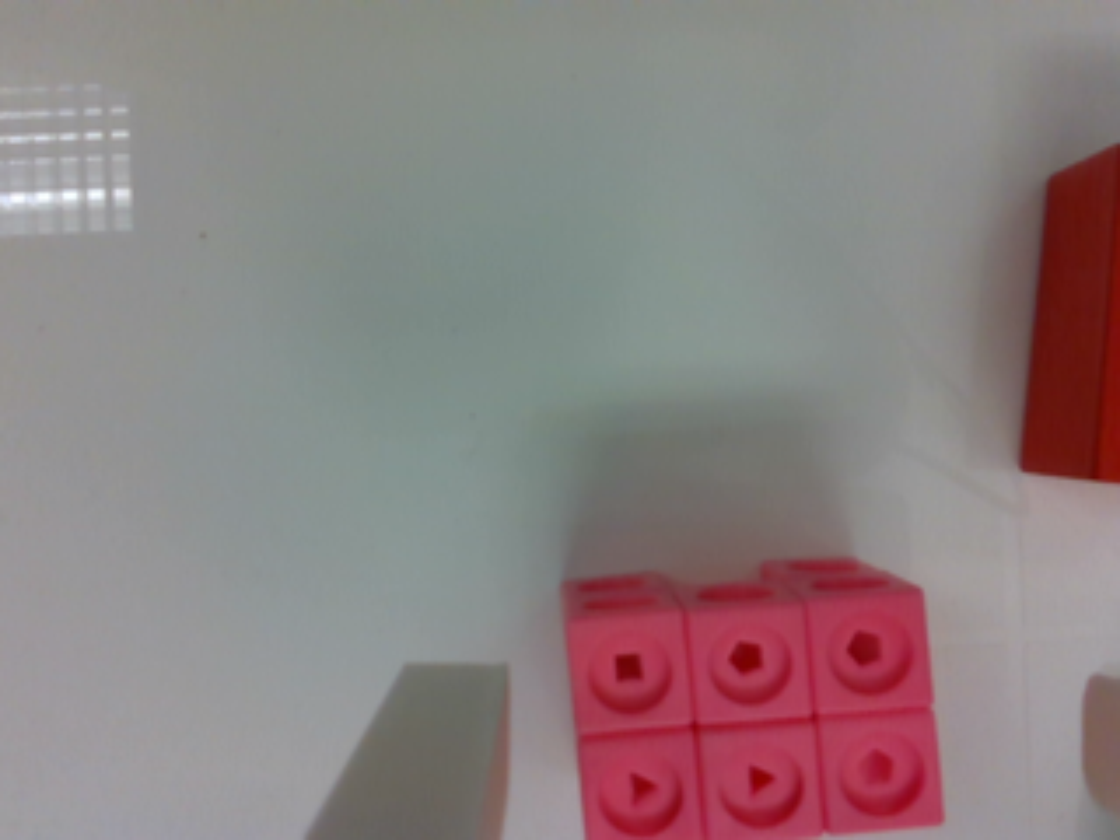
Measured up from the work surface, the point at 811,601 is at 3.6 centimetres.
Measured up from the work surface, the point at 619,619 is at 3.7 centimetres.
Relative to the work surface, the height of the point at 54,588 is 0.0 centimetres.
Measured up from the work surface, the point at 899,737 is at 3.7 centimetres.
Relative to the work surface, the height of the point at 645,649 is 3.6 centimetres.
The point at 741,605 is 3.6 centimetres above the work surface.
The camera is 21.2 centimetres above the work surface.
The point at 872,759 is 3.4 centimetres above the work surface.
